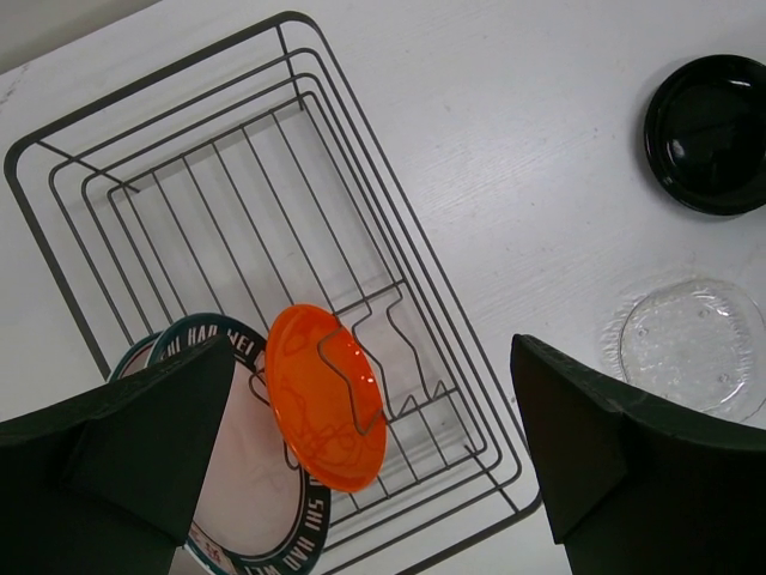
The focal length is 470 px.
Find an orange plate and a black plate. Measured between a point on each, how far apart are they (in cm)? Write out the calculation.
Orange plate: at (309, 395), depth ~ 34.1 cm
Black plate: at (706, 116), depth ~ 44.2 cm
Offset in the image plane ~ 43.6 cm
Depth offset = 44.2 - 34.1 = 10.1 cm
Total distance = sqrt(offset in the image plane**2 + depth offset**2) = sqrt(43.6**2 + 10.1**2) = 44.8 cm
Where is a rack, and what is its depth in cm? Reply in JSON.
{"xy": [230, 186], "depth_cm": 44.3}
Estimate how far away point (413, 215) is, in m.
0.445
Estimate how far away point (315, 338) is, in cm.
36.4
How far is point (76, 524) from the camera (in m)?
0.076
